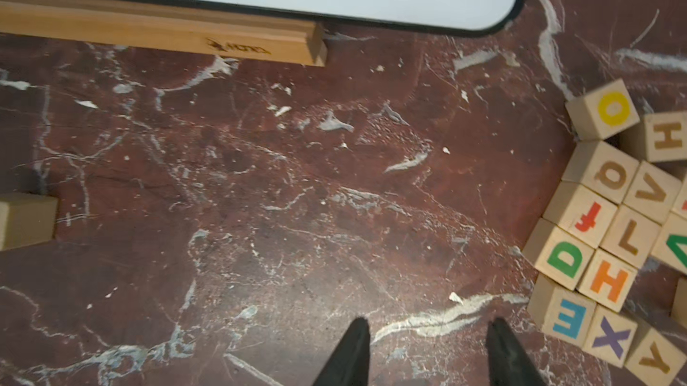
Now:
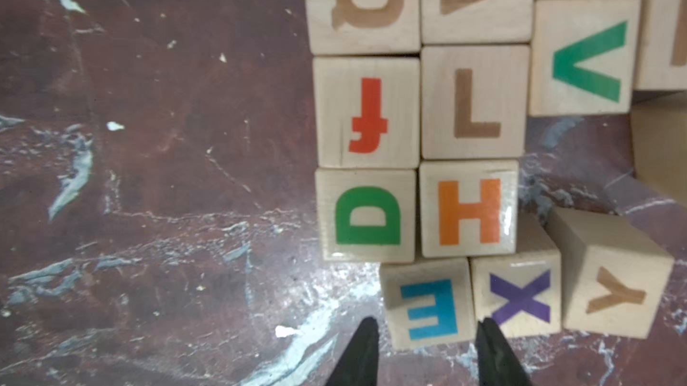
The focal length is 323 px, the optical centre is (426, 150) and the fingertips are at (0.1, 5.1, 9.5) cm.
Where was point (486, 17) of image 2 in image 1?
[650, 207]
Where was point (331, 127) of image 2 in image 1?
[572, 212]
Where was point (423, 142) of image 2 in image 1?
[604, 240]
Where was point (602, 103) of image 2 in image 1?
[680, 265]
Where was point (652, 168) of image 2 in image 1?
[683, 311]
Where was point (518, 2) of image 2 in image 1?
[663, 208]
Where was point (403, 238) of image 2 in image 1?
[575, 276]
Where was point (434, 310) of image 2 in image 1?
[571, 320]
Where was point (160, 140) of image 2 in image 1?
[461, 167]
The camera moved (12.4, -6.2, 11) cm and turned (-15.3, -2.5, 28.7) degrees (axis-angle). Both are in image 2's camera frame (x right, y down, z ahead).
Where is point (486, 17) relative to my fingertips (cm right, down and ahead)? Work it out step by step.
In image 1: (650, 207)
Lens distortion: small
Without the rotation = (650, 207) rotated by (15.3, 2.5, -28.7) degrees = (658, -2)
Parallax in x = 658 - 486 = 172 px
Pixels from centre = 658 - 426 = 232 px
Depth = (focal length × move right - pixels from centre × move ahead) / parallax = (323 × 12.4 - 232 × 11) / 172 = (4005.2 - 2552) / 172 = 1453.2 / 172 = 8.4 cm
Right of the camera ≈ 1.6 cm
Down from the camera ≈ -3.2 cm
Offset = (right, down, depth) - fingertips = (1.6, -3.2, 8.4) - (0.1, 5.1, 9.5) = (1.5, -8.3, -1.1) cm
Between the fingers? no
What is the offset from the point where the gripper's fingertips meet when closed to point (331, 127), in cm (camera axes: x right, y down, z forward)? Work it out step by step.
In image 1: (572, 212)
Lens distortion: small
Without the rotation = (572, 212) rotated by (15.3, 2.5, -28.7) degrees = (582, 45)
Parallax in x = 582 - 331 = 251 px
Pixels from centre = 582 - 426 = 156 px
Depth = (focal length × move right - pixels from centre × move ahead) / parallax = (323 × 12.4 - 156 × 11) / 251 = (4005.2 - 1716) / 251 = 2289.2 / 251 = 9.1 cm
Right of the camera = (x - centre x) × depth / focal length = (331 - 426) × 9.1 / 323 = -2.7 cm
Down from the camera = (y - centre y) × depth / focal length = (127 - 150) × 9.1 / 323 = -0.6 cm
Offset = (right, down, depth) - fingertips = (-2.7, -0.6, 9.1) - (0.1, 5.1, 9.5) = (-2.8, -5.7, -0.4) cm
Between the fingers? no
